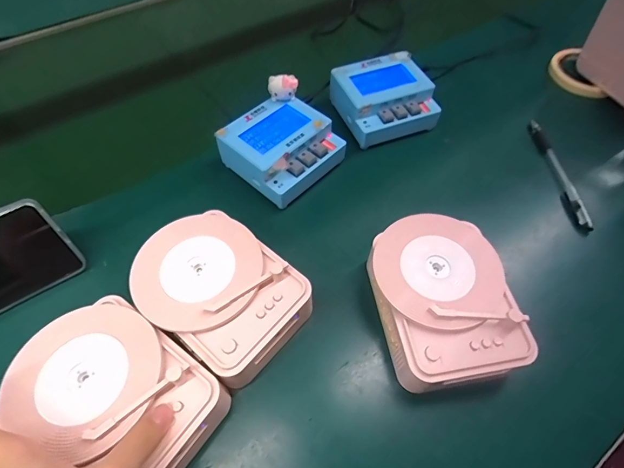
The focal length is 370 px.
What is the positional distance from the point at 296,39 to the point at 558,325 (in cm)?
53.2

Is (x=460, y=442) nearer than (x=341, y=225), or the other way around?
(x=460, y=442)

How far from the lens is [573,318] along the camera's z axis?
33.2cm

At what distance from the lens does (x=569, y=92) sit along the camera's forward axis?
1.618 ft

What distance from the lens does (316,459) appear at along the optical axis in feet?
1.030

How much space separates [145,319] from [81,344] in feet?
0.145

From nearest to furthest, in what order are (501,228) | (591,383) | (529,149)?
1. (591,383)
2. (501,228)
3. (529,149)

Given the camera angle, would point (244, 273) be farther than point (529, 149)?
No

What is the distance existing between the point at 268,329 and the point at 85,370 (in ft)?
0.415

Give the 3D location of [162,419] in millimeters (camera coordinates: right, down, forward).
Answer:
(-95, 117, 232)

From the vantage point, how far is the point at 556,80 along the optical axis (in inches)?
19.68

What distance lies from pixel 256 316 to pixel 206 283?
0.048 metres

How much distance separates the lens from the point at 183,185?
398mm

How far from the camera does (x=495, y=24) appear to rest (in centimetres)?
65.1

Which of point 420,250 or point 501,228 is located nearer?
point 420,250

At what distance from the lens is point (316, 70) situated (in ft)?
1.959

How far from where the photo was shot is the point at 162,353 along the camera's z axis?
0.849 ft

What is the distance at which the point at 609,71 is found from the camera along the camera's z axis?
469 mm

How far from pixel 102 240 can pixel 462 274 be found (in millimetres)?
332

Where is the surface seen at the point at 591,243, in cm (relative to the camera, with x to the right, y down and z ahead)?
(28.5, 1.0, 37.1)

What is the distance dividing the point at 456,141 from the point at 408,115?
6.9cm

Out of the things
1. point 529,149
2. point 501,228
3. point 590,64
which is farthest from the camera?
point 590,64

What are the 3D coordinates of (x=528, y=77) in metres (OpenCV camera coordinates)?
(0.304, -0.220, 0.513)
